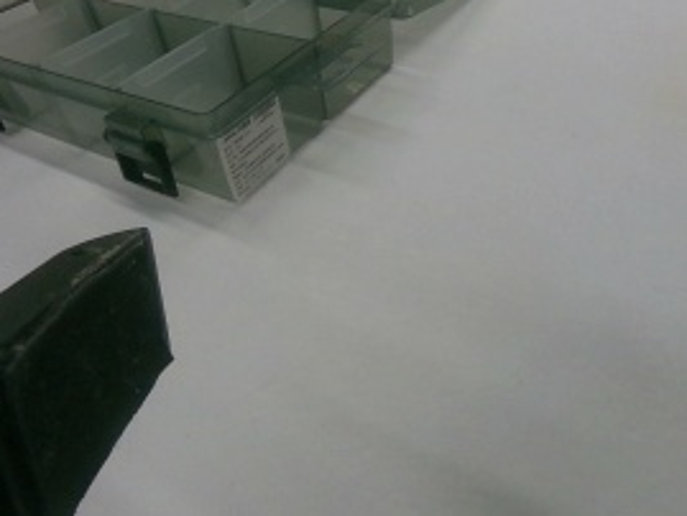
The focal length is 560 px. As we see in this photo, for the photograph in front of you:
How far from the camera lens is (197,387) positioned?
170 mm

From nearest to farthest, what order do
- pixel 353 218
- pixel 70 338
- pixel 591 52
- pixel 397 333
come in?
pixel 70 338
pixel 397 333
pixel 353 218
pixel 591 52

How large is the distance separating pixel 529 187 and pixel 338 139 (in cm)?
8.9

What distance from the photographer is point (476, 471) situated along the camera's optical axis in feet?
0.453

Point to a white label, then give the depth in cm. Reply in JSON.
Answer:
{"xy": [251, 146], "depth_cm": 21.6}

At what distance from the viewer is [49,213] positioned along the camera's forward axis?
0.788ft

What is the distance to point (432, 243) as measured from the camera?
7.78 inches

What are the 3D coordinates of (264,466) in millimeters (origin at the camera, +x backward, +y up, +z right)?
(-149, -55, -20)

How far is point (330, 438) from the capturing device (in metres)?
0.151

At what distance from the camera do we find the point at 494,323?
0.555ft

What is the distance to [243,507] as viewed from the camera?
14.2cm

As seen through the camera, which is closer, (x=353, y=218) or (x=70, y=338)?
(x=70, y=338)

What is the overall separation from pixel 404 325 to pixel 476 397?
0.108ft

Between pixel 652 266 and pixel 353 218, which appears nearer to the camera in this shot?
pixel 652 266

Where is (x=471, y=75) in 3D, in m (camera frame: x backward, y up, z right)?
(-0.277, 0.093, 0.065)

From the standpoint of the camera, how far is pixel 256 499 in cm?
14.3

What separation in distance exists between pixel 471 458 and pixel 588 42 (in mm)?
243

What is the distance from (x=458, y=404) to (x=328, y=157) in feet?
0.429
